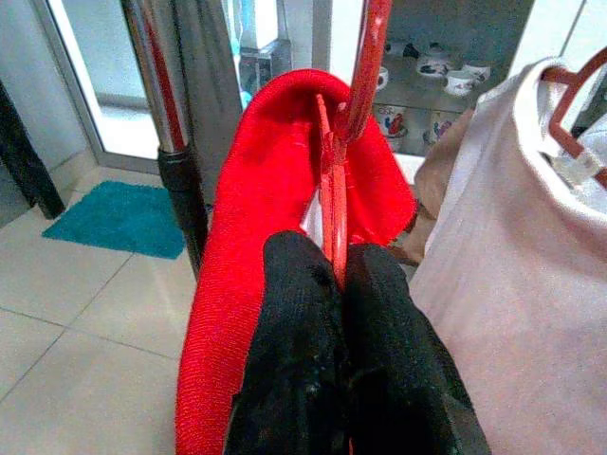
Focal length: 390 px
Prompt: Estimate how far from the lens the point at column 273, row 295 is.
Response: 6.9 centimetres.

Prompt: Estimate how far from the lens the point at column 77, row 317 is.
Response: 106.3 centimetres.

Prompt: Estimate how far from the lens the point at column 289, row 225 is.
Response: 15.4 centimetres.

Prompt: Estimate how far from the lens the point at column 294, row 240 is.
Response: 8.3 centimetres.

